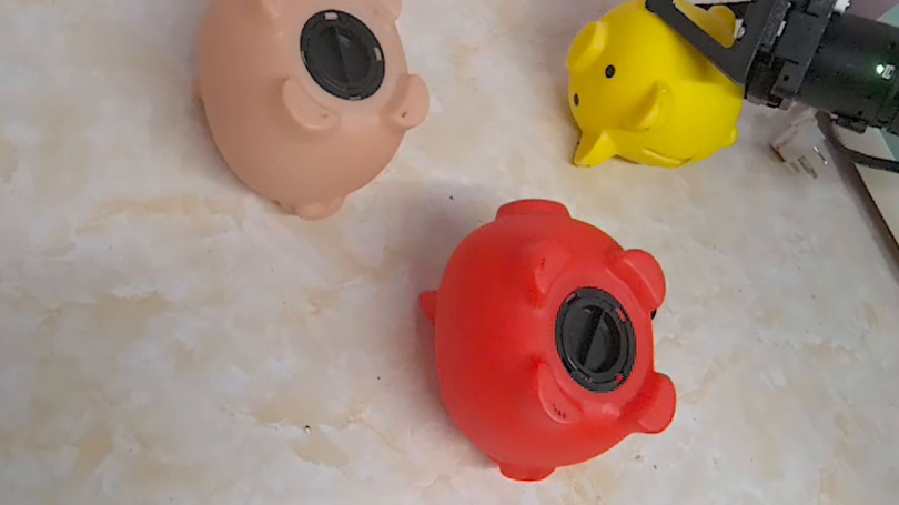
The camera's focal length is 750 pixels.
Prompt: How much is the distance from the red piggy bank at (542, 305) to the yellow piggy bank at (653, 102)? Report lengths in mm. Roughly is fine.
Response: about 187 mm

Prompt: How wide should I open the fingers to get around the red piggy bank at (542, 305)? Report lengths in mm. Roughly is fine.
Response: about 112 mm

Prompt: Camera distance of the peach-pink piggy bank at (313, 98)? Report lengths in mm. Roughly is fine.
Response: about 329 mm

